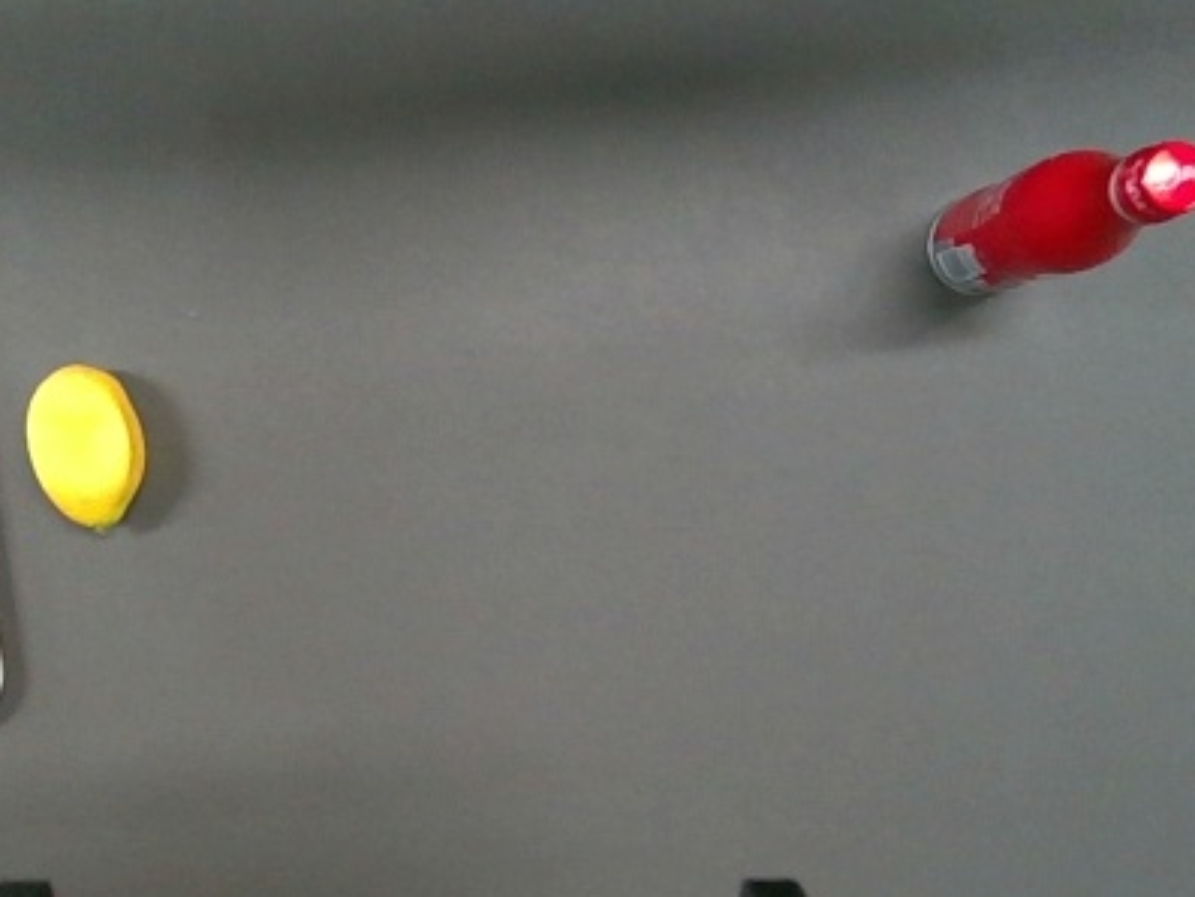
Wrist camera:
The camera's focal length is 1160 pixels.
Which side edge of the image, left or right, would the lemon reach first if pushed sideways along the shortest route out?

left

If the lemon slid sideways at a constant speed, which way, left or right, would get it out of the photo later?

right

